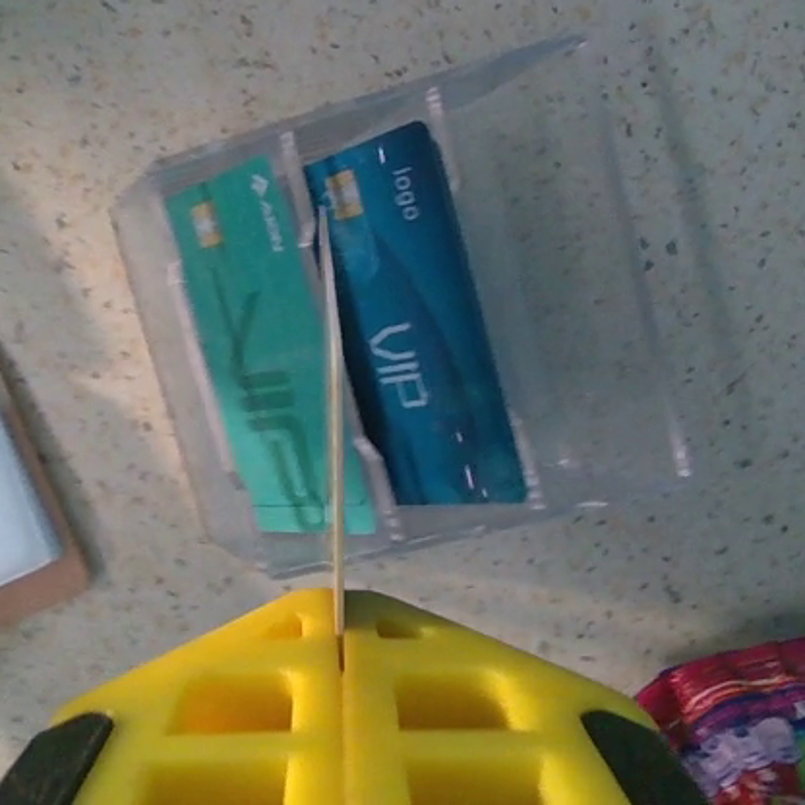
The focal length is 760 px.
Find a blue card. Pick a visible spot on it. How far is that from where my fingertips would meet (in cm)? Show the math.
Where the fingertips would meet: pixel (343, 629), depth ≈ 9.3 cm
Blue card: pixel (417, 341), depth ≈ 18.0 cm
Forward = object depth - fingertip depth = 18.0 - 9.3 = 8.7 cm
Right of the fingertips ≈ 1.9 cm
Down from the fingertips ≈ -3.6 cm
Straight-line distance = √(forward² + right² + down²) = √(8.7² + 1.9² + (-3.6)²) = 9.6 cm
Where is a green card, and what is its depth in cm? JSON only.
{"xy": [260, 358], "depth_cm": 19.1}
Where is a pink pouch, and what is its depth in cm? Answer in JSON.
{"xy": [792, 718], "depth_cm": 20.8}
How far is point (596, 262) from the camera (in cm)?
22.8
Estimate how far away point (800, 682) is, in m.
0.21
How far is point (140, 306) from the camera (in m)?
0.22
